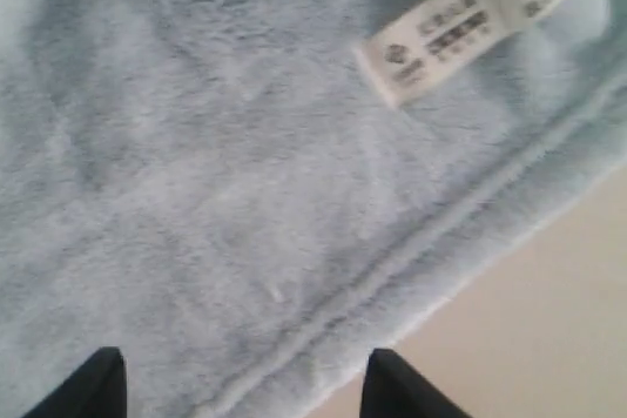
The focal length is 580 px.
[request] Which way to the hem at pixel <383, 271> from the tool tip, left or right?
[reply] Right.
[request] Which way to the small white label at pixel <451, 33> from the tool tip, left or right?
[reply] Right.
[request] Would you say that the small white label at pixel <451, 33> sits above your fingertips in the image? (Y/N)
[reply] Y.
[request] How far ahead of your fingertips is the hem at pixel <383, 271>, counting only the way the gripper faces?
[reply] 58 millimeters.
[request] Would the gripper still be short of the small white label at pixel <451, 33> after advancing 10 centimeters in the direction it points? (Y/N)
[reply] N.
